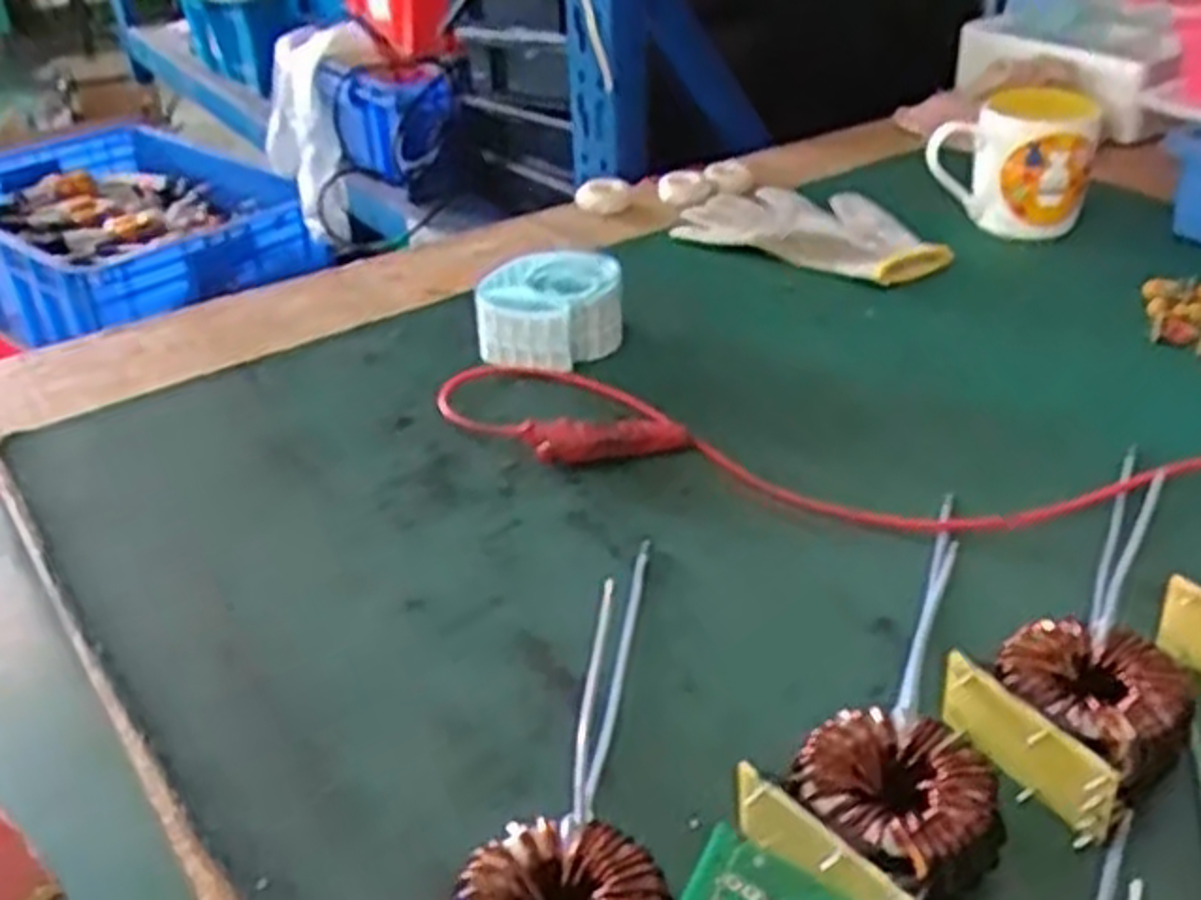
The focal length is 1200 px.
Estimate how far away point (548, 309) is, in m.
0.755
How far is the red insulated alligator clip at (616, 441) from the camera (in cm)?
65.8
